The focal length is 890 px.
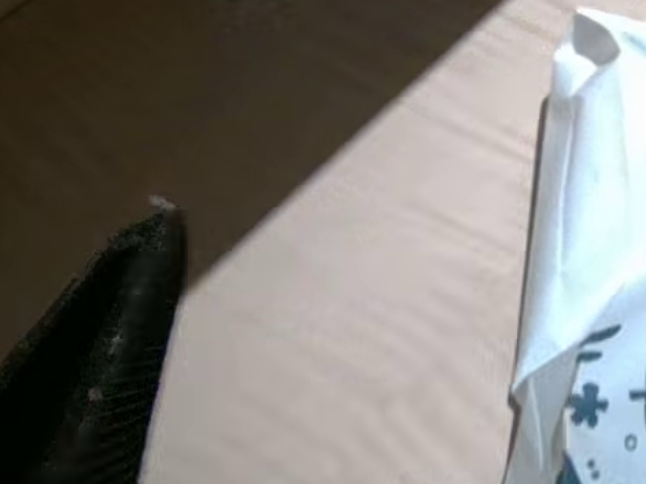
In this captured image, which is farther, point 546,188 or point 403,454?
point 546,188

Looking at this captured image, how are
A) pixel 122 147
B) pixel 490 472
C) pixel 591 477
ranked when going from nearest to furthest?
pixel 591 477, pixel 490 472, pixel 122 147

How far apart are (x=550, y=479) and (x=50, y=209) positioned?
197mm

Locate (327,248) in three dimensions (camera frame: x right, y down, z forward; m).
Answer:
(0.003, 0.003, 0.313)

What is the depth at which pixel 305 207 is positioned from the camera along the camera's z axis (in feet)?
1.058

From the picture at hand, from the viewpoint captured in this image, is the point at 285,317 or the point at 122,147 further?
the point at 122,147

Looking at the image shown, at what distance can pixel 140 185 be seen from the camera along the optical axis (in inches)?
13.02

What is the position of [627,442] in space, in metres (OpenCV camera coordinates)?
(0.086, 0.056, 0.243)

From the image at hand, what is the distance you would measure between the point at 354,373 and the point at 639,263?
0.316 ft

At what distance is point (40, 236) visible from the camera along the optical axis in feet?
1.050

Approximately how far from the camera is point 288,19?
14.72 inches

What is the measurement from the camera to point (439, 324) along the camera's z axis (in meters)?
0.296

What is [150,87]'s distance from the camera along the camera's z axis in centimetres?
35.7

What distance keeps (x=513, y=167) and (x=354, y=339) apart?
0.302 feet

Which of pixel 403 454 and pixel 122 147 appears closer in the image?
pixel 403 454

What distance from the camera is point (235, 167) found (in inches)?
13.13

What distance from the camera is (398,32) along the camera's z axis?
1.208 feet

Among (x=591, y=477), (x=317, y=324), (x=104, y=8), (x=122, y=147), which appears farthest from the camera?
(x=104, y=8)

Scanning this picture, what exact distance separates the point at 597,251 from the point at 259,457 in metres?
0.122

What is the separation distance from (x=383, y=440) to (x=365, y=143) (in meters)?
0.117

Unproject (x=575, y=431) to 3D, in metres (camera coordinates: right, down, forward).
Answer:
(0.073, 0.054, 0.247)

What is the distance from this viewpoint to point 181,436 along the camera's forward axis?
0.913ft

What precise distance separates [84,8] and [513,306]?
0.715 feet
